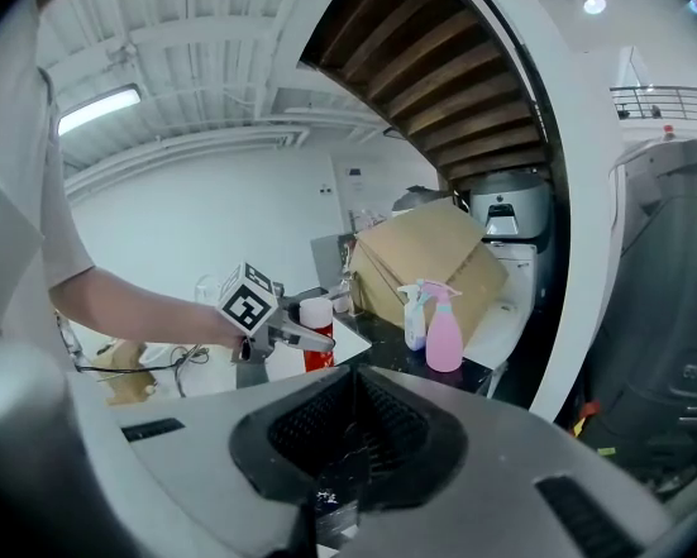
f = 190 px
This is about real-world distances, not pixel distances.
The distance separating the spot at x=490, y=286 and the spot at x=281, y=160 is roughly two hundred eighty centimetres.
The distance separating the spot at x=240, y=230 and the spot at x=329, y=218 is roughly one hundred twenty-seven centimetres.
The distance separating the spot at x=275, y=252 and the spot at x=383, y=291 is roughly two hundred twenty-three centimetres.
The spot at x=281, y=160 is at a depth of two hundred thirty centimetres.
